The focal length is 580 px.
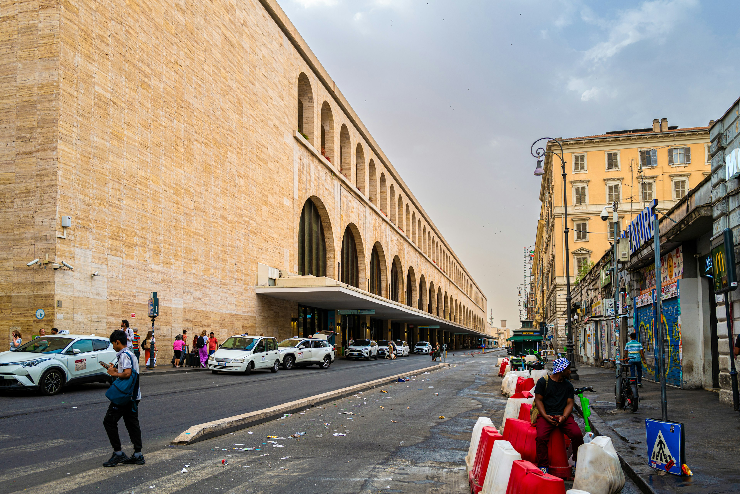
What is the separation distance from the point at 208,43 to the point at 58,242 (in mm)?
15438

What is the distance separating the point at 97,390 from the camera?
16141mm

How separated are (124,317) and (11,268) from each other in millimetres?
4562

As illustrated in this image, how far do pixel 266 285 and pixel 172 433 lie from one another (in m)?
27.2

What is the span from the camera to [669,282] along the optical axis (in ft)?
57.8

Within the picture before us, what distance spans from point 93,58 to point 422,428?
20258 mm

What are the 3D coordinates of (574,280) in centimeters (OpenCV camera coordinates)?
(2077, 345, 5916)

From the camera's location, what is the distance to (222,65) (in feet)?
107

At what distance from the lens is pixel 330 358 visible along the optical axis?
3117 centimetres

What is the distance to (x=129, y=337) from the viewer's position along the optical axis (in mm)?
19250

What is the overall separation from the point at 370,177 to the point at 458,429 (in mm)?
55156

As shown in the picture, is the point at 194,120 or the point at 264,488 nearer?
the point at 264,488

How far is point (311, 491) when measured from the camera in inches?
236

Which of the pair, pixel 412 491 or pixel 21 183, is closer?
pixel 412 491

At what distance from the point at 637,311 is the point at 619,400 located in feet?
35.9

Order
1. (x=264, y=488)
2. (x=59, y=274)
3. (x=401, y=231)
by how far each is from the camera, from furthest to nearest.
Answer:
1. (x=401, y=231)
2. (x=59, y=274)
3. (x=264, y=488)

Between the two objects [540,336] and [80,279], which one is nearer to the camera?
[80,279]

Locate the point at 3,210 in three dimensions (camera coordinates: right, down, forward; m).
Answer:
(-13.49, -1.33, 21.41)

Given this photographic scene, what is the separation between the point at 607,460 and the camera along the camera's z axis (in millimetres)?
5762

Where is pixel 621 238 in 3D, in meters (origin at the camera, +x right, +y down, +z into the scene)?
(8.99, -0.32, 20.80)

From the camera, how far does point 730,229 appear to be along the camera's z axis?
10.5m

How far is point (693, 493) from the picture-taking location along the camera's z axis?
5.92m

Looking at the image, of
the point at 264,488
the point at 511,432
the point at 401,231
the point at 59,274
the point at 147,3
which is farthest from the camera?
the point at 401,231
